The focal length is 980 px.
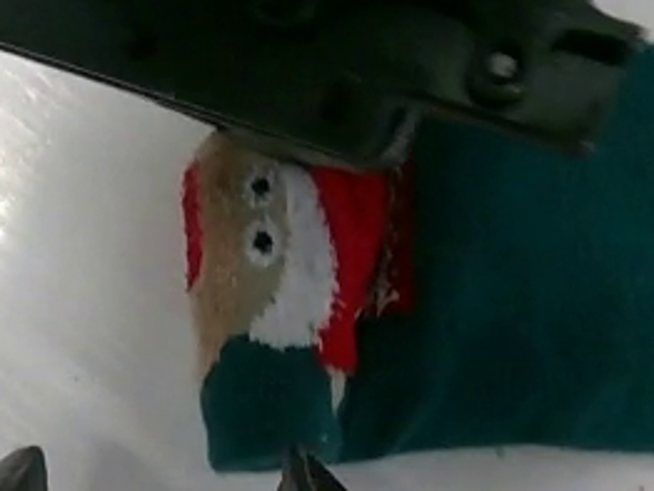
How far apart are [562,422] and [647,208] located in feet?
0.154

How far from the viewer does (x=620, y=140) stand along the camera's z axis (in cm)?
20.7

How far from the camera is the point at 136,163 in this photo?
19.0 cm

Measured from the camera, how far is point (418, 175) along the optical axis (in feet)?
0.620

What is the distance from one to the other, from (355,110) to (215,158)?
3.24 inches

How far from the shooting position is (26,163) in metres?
0.185

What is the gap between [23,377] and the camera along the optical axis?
17.5 centimetres

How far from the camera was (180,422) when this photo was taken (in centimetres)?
18.0

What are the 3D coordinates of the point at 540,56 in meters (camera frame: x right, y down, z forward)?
(0.018, -0.016, 0.091)

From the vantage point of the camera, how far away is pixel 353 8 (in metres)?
0.094

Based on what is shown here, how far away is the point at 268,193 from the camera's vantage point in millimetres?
172

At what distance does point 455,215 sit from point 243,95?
0.098 metres

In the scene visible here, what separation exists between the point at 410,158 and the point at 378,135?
9.3 centimetres

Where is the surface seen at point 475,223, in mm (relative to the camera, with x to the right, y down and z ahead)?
(27, -4, 190)

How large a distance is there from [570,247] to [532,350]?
22 mm

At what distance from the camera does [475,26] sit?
9.2 centimetres

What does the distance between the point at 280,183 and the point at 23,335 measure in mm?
55

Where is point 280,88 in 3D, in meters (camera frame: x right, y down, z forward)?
(-0.005, -0.015, 0.097)
